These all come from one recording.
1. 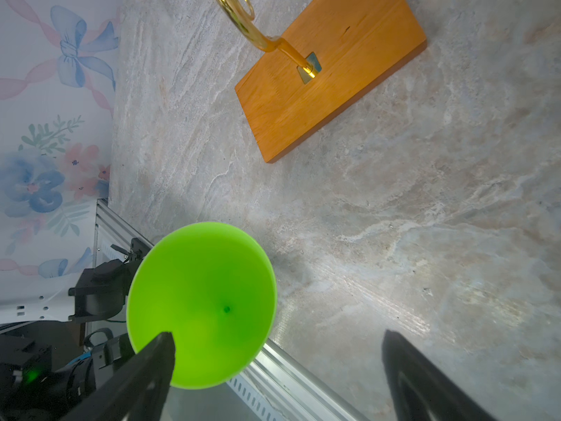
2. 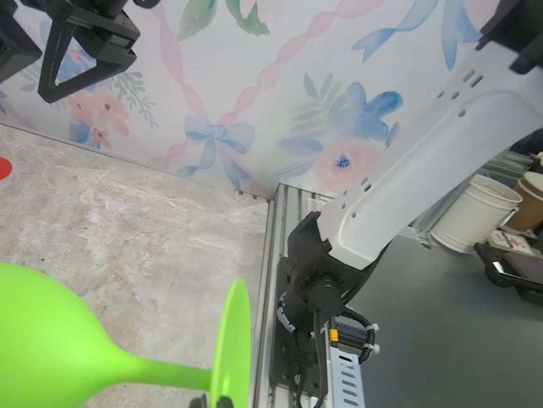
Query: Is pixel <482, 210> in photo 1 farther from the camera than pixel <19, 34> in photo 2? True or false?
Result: True.
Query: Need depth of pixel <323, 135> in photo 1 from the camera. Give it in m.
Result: 0.304 m.
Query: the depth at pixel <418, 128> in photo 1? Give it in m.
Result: 0.249 m.
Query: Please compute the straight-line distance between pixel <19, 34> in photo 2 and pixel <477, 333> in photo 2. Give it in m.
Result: 0.651 m.
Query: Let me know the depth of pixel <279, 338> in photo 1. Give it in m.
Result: 0.369 m.
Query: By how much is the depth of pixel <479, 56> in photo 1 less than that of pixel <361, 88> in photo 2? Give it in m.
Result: 0.368 m.
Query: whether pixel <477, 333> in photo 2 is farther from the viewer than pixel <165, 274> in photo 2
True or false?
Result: True.
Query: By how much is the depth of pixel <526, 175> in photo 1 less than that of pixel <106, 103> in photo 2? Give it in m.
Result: 0.410 m.
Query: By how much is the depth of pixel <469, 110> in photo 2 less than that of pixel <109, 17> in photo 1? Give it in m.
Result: 0.282 m.
